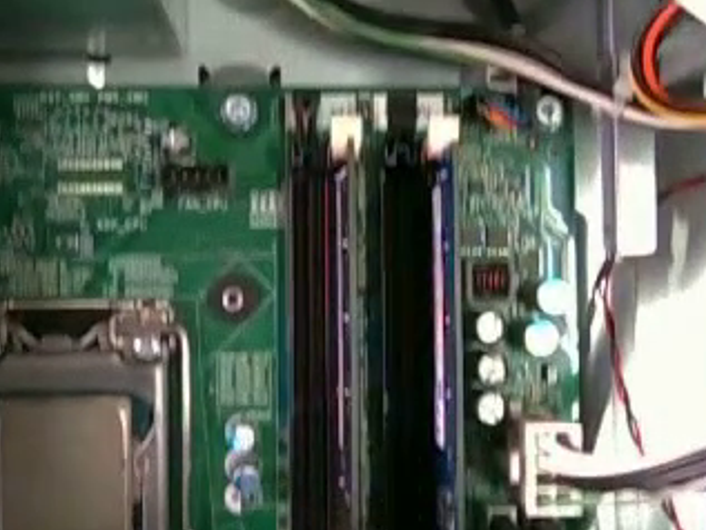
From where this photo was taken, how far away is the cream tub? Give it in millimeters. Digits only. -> not found
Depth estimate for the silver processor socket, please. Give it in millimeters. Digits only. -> 193
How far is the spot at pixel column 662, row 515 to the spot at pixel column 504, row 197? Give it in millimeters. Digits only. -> 86
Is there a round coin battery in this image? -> nope
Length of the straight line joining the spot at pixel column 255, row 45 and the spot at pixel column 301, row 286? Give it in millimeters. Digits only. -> 61
